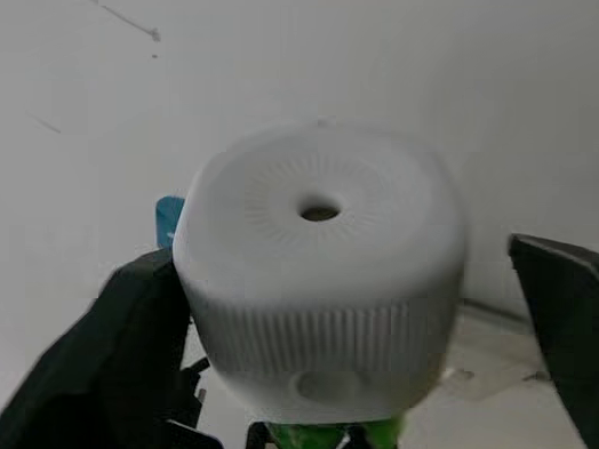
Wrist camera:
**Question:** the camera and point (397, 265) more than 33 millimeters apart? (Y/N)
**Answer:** Y.

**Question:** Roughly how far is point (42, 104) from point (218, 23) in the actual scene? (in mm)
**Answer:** 137

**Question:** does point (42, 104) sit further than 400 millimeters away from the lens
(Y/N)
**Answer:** N.

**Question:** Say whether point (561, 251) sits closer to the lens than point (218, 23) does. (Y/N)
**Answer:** Y.

